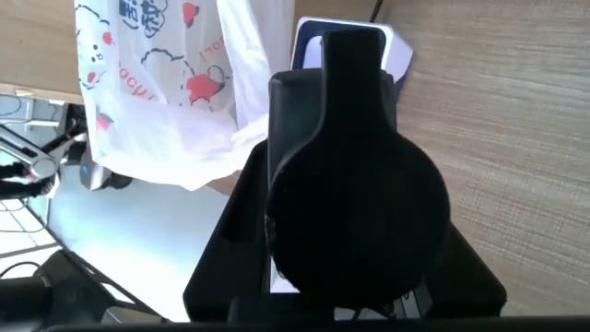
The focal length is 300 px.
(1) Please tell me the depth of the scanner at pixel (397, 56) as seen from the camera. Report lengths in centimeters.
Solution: ~24.9cm
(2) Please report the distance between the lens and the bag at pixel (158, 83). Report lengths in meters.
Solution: ~0.353m
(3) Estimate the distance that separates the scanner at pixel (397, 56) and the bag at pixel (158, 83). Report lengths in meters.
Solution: ~0.267m
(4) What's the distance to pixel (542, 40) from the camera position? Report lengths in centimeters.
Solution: ~22.7cm
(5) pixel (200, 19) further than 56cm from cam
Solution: Nope
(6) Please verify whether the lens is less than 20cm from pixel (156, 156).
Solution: Nope
